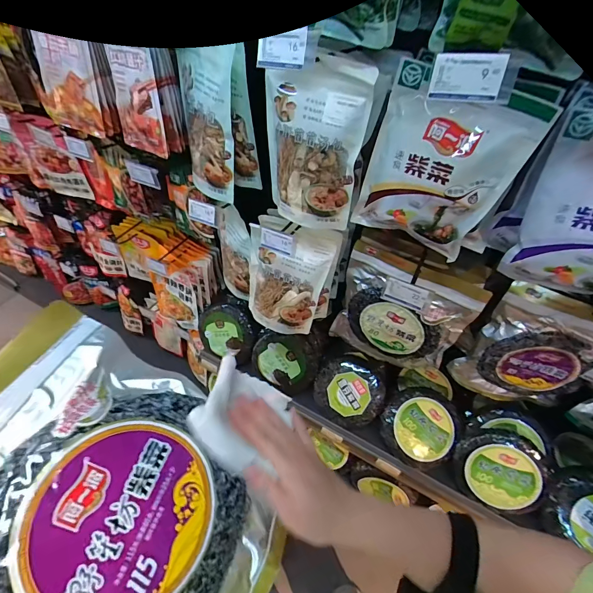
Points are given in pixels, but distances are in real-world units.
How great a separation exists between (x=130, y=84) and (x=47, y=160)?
24.03 inches

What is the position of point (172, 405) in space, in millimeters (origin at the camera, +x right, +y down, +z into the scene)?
(-122, 108, 333)

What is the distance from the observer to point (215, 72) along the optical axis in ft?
1.800

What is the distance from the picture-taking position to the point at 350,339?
0.874 meters

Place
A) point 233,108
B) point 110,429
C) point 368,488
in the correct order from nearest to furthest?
point 110,429, point 233,108, point 368,488

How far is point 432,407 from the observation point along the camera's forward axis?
949 mm

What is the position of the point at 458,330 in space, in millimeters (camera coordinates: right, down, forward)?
(337, 70, 701)

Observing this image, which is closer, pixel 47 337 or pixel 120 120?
pixel 47 337

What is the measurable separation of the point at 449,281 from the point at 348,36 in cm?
42.9

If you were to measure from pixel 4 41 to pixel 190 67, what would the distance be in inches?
22.84

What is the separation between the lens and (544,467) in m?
0.837

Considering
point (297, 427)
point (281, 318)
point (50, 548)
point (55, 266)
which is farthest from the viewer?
point (55, 266)

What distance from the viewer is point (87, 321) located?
1.174ft

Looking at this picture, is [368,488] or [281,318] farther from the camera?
[368,488]

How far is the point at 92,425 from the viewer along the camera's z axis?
0.289 m

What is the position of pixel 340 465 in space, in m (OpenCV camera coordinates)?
(0.154, 0.600, 1.195)

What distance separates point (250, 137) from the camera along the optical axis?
2.122 feet

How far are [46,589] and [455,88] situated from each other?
544 mm

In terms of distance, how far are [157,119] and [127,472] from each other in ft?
2.075

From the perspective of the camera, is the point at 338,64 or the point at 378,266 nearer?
the point at 338,64

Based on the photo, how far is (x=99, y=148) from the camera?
36.05 inches

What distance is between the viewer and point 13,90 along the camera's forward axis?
89.0 cm

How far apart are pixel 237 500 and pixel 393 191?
0.481 m
